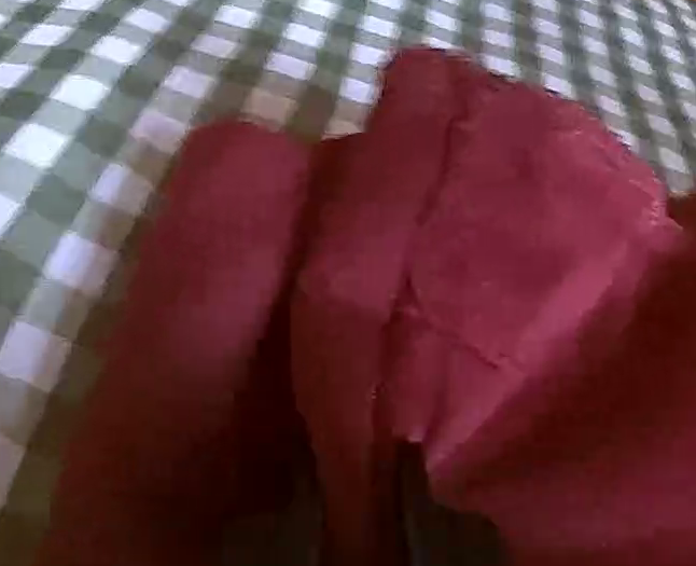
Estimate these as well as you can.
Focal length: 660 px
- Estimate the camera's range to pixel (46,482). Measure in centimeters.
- about 12.1 cm
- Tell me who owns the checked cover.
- Can't tell from a photo
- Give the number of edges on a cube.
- 12 edges
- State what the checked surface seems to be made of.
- It seems to be made of woven fabric.
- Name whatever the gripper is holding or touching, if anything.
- Dark red cloth
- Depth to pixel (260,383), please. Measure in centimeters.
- about 12.7 cm
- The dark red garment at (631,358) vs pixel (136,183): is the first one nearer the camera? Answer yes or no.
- yes
